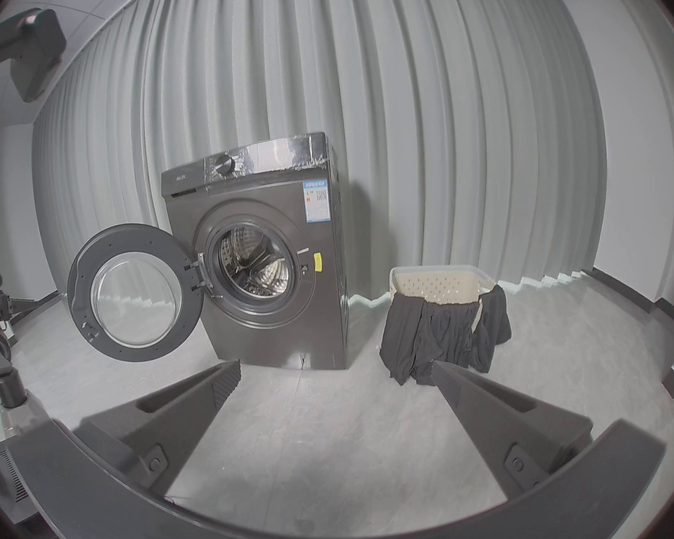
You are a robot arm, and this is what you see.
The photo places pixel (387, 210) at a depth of 1.119 m.
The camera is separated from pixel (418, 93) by 0.824 m.
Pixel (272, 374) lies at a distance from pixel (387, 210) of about 1.006 m.
